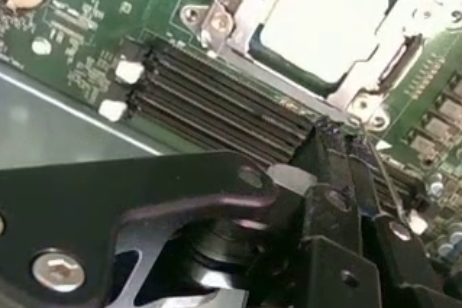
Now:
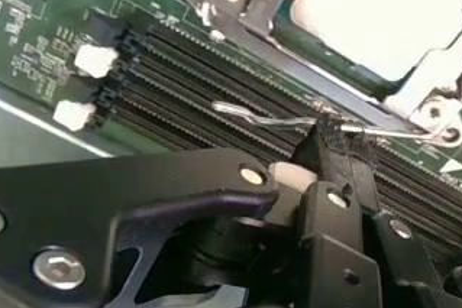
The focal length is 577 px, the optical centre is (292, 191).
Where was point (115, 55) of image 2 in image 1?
[142, 68]
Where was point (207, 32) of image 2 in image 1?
[205, 52]
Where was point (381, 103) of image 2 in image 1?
[325, 99]
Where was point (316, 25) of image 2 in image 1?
[277, 46]
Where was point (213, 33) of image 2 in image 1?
[209, 53]
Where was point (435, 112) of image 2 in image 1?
[363, 104]
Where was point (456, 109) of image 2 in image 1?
[378, 102]
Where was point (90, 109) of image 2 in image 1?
[124, 106]
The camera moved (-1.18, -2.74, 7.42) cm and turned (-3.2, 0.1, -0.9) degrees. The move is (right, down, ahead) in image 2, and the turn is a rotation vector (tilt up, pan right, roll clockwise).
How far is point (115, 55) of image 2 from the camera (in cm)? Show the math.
Same point in image 1: (142, 68)
Lens distortion: small
Without the rotation = (142, 68) rotated by (3.2, -0.1, 0.9) degrees = (141, 31)
Shift in x = 141 - 115 = 26 px
Pixels from centre = 141 - 292 = -151 px
Depth = (focal length * move right - pixels from centre * move ahead) / shift = (577 * (-1.18) - (-151) * 7.42) / 26 = (-680.86 - (-1120.42)) / 26 = 439.56 / 26 = 16.9 cm
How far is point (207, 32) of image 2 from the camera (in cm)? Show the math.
Same point in image 1: (205, 52)
Lens distortion: small
Without the rotation = (205, 52) rotated by (3.2, -0.1, 0.9) degrees = (205, 16)
Shift in y = 16 - 32 = -16 px
Pixels from centre = 16 - 191 = -175 px
Depth = (focal length * move down - pixels from centre * move ahead) / shift = (577 * (-2.74) - (-175) * 7.42) / (-16) = (-1580.98 - (-1298.5)) / (-16) = -282.48 / (-16) = 17.7 cm
